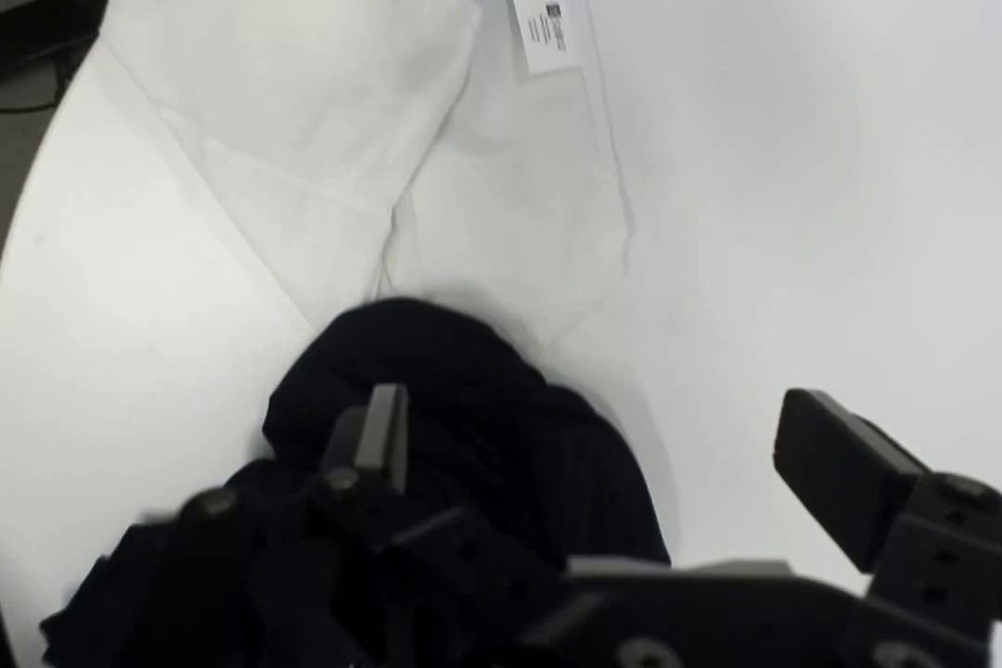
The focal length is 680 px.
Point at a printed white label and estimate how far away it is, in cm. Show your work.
Position in the image: (553, 57)
Edge pixels: (522, 38), (568, 28)
Size in the image = sqrt((568 - 522)**2 + (38 - 28)**2) = 47 px
Real size ~ 3.0 cm
Depth = focal length * real size / size in the image = 680 * 3.0 / 47 = 43.4 cm
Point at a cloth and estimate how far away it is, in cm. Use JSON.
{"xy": [301, 91], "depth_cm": 38.2}
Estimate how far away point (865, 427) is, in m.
0.138
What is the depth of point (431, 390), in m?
0.412
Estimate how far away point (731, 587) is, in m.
0.095
